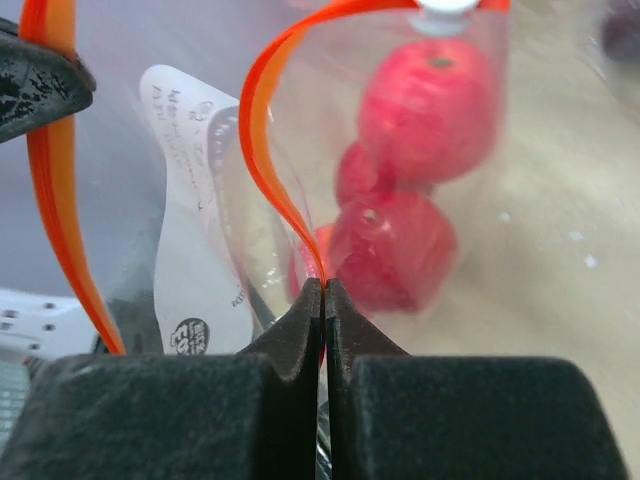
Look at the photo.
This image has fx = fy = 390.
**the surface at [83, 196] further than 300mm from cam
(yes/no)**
yes

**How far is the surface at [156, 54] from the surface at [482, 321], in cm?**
51.3cm

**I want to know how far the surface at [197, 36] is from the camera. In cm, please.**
52.5cm

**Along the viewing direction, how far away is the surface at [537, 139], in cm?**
33.7cm

